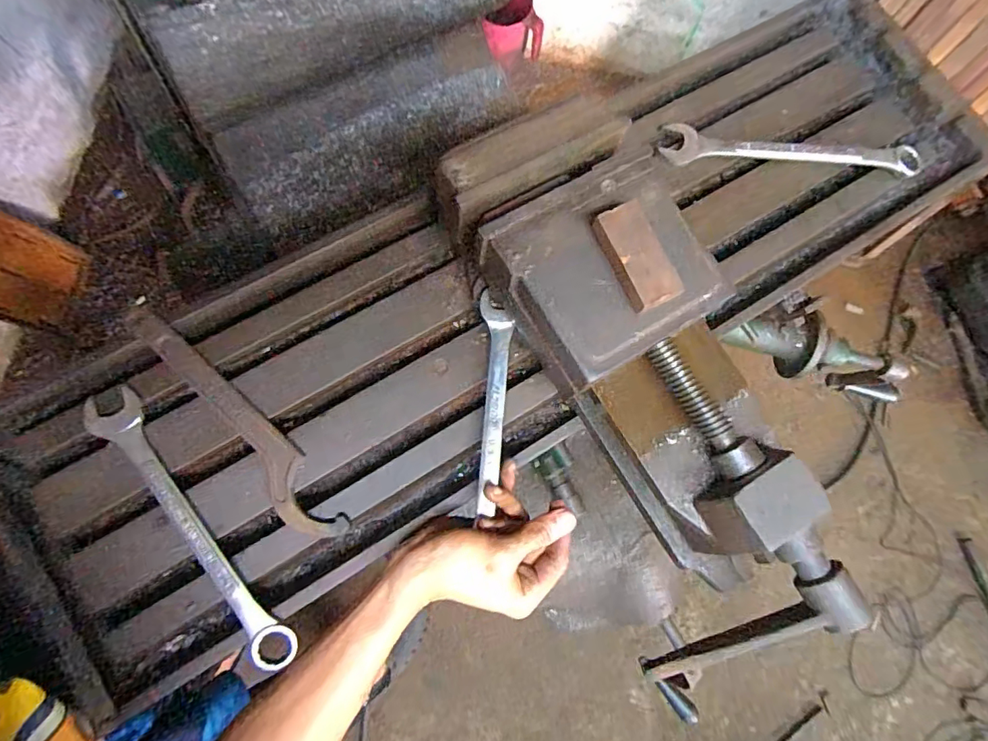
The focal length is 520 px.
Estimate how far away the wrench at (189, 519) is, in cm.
40.2
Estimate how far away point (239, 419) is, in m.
0.42
